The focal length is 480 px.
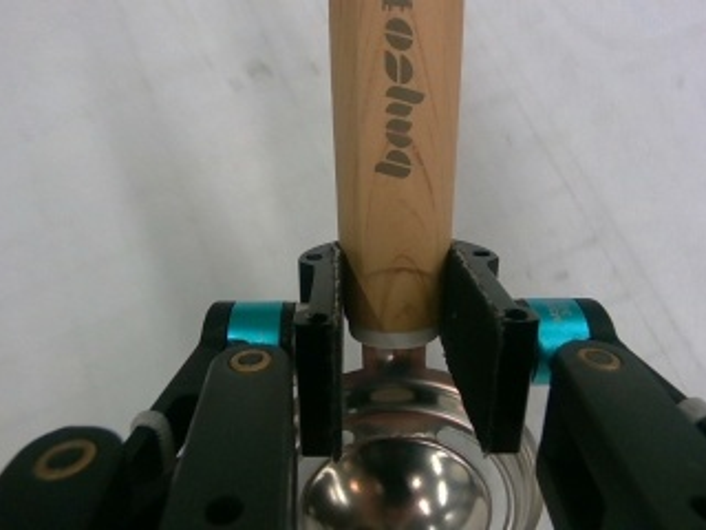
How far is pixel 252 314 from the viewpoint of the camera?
8.2 centimetres

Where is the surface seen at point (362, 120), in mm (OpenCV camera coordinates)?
(2, -26, 86)

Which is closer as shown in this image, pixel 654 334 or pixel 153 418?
pixel 153 418

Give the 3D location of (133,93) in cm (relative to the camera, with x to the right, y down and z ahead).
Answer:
(-8.1, -6.3, 17.4)

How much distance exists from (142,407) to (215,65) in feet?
0.402

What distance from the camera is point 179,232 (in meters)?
0.160

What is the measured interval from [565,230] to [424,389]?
91mm

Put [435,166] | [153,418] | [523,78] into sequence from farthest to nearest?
[523,78]
[435,166]
[153,418]

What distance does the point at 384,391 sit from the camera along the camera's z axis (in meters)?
0.092

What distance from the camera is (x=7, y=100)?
175 millimetres

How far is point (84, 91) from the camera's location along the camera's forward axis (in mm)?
175

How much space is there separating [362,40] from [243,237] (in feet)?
0.296

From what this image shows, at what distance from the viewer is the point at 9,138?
0.562 feet

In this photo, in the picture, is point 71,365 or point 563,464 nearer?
point 563,464

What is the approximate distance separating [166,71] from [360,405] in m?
0.148

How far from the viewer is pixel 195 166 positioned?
16.6 cm

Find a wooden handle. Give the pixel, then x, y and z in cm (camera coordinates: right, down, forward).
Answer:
(396, 166), at (0.8, -1.8, 8.8)

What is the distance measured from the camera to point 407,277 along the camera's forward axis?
0.306ft
